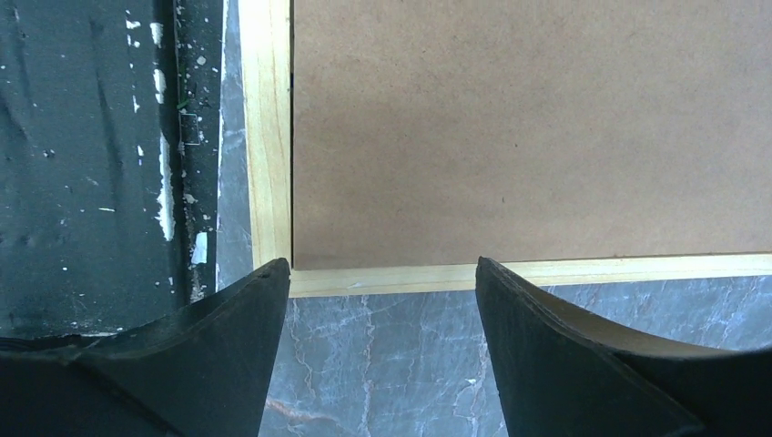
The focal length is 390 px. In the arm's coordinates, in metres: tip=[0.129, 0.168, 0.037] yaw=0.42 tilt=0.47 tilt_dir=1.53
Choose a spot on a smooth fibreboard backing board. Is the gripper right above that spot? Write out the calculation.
Smooth fibreboard backing board: pixel (523, 131)
Spot straight below the gripper: (368, 233)
Error right in the image ≈ 0.069 m
Error up in the image ≈ 0.041 m
Image right, in the arm's axes = (cos(yaw), sin(yaw)) = (cos(0.42), sin(0.42)) = (0.913, 0.408)
Image up, in the arm's axes = (-sin(yaw), cos(yaw)) = (-0.408, 0.913)
Move = error right × image right + error up × image up = 0.069 × (0.913, 0.408) + 0.041 × (-0.408, 0.913) = (0.046, 0.066) m
Goal = tip + move = (0.129, 0.168) + (0.046, 0.066) = (0.175, 0.234) m
Length of the move = √(0.046² + 0.066²) = 0.080 m
Lined up (within 0.02 m)? 0.080 ≥ 0.02, so no
